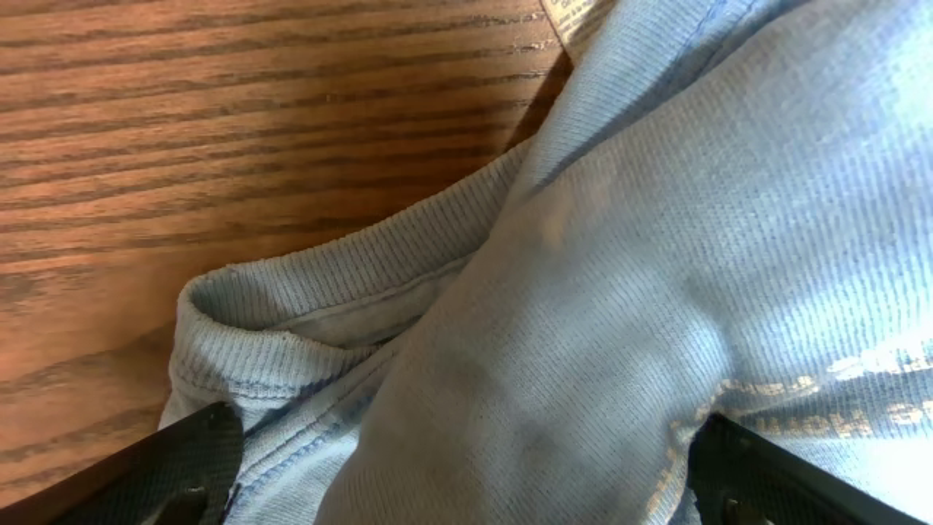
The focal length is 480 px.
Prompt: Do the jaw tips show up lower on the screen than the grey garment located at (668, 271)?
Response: yes

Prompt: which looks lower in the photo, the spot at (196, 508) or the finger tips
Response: the spot at (196, 508)

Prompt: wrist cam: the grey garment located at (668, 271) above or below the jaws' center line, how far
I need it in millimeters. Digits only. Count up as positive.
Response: 36

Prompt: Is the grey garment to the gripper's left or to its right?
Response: right

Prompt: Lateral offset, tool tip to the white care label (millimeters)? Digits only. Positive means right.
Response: 18

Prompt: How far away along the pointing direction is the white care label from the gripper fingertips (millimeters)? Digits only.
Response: 20

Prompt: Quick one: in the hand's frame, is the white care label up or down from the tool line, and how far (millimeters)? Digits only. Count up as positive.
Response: 74

